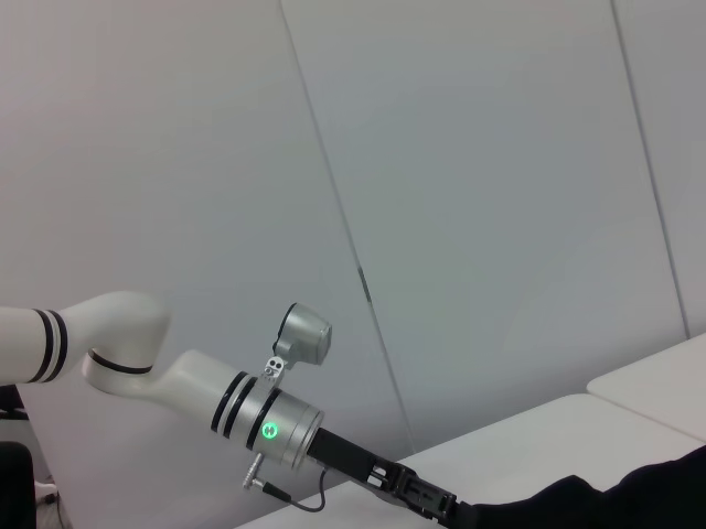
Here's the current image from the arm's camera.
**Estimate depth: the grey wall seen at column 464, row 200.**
Maybe 83.5cm.

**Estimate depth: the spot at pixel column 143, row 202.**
Maybe 77.1cm.

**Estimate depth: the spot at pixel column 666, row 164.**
Maybe 86.8cm.

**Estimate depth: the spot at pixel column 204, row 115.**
Maybe 77.0cm.

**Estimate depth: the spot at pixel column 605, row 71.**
Maybe 83.7cm.

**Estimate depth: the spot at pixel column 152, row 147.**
Maybe 76.4cm.

